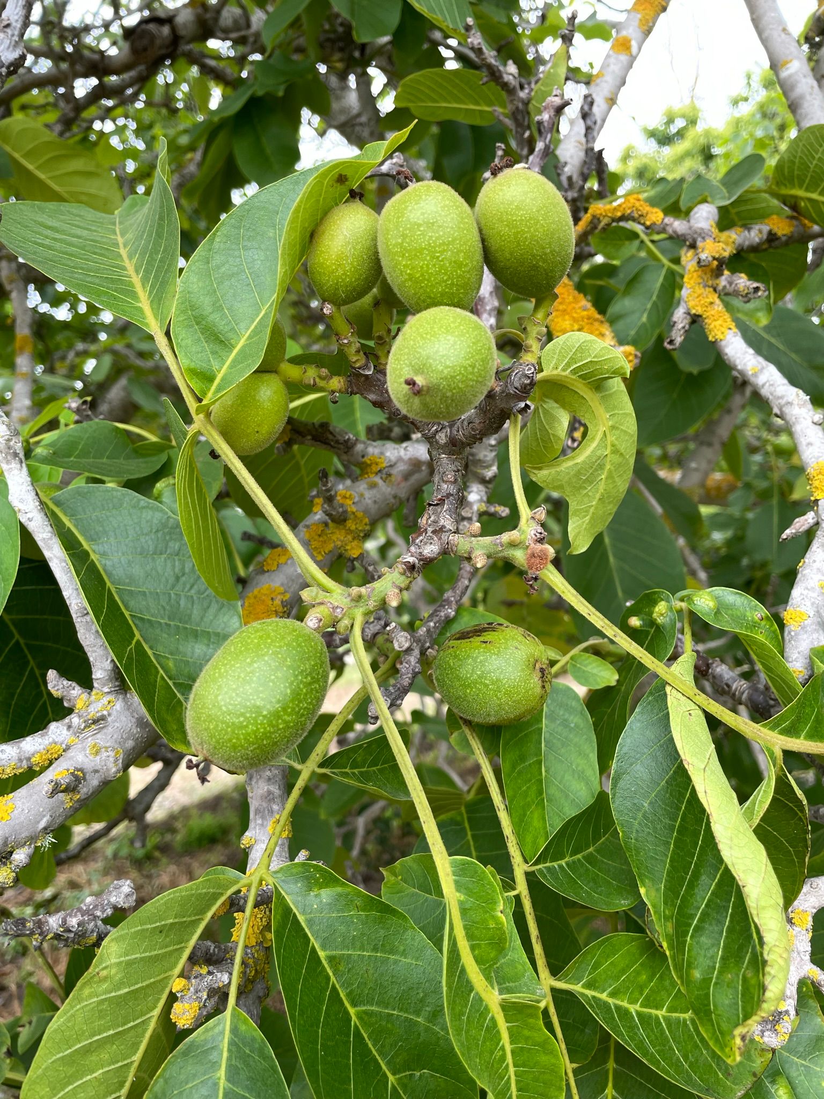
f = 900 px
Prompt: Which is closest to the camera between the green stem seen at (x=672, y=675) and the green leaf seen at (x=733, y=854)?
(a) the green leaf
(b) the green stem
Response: a

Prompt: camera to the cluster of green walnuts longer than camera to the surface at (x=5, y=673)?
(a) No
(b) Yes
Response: a

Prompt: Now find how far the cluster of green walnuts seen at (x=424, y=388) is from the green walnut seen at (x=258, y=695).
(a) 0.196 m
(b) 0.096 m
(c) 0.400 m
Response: b

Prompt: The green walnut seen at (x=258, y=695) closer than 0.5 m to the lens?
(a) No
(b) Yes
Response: b

